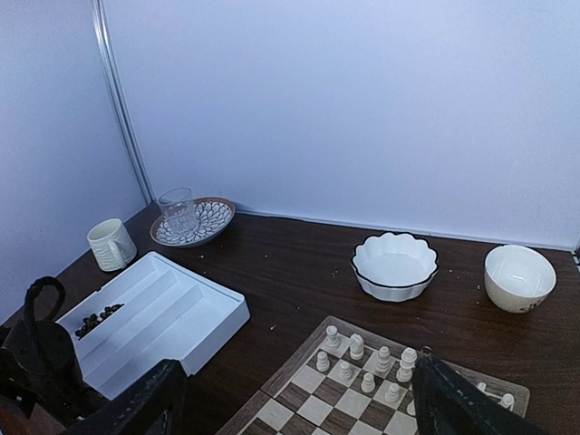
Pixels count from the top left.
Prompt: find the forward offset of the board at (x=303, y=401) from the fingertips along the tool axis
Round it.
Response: 0.13 meters.

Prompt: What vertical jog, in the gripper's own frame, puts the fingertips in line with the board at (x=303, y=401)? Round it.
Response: 0.22 meters down.

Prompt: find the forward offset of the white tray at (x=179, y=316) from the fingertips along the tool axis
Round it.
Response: 0.29 meters.

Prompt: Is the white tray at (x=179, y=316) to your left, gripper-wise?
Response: Yes.

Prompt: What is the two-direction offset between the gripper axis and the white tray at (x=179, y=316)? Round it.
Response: 0.19 meters to the left, 0.25 meters down.

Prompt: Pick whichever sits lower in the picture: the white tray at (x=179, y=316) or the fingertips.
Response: The fingertips.

